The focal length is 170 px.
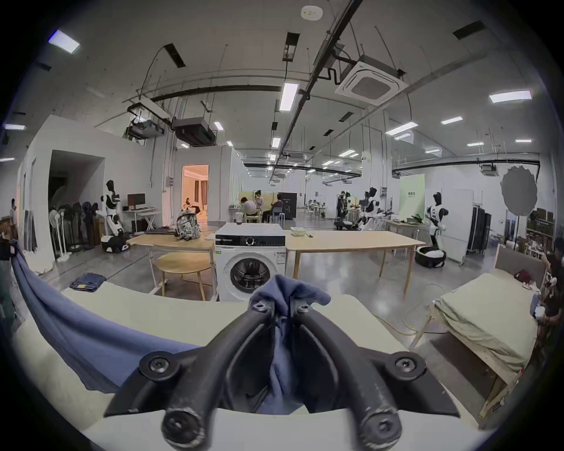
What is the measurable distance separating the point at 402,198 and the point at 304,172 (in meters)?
5.01

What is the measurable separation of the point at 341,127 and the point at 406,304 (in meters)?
8.92

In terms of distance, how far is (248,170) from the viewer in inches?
322.82

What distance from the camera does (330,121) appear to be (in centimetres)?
711.9

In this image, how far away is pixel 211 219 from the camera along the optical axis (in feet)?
19.62

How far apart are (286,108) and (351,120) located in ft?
16.50

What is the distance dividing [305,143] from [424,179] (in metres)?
6.91

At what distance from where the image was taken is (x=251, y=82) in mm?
3708

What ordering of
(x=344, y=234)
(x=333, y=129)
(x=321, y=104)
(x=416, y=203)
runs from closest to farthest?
1. (x=344, y=234)
2. (x=416, y=203)
3. (x=321, y=104)
4. (x=333, y=129)

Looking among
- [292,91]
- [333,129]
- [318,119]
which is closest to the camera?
[292,91]

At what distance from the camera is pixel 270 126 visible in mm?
7971

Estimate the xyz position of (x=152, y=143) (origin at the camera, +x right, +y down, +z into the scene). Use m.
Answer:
(-4.790, -3.040, 4.437)

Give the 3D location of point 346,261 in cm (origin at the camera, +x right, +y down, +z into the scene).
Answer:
(132.2, 73.6, 321.2)

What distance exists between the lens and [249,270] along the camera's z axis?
1449 millimetres

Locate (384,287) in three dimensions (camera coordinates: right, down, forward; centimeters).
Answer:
(150.3, 90.0, 204.3)

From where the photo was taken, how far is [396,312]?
1.45m

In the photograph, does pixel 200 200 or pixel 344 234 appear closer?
pixel 344 234

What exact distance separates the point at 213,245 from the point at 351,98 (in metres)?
6.93

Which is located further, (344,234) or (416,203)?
(416,203)

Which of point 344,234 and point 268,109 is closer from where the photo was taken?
point 344,234

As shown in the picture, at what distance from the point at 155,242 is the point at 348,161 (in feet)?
28.56

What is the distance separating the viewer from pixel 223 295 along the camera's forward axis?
1366 millimetres

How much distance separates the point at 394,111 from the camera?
469.5 cm
